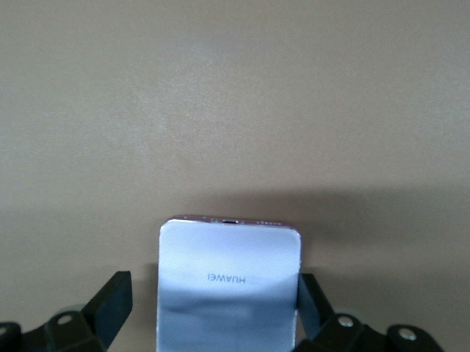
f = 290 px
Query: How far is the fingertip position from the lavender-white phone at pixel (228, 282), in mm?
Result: 21 mm
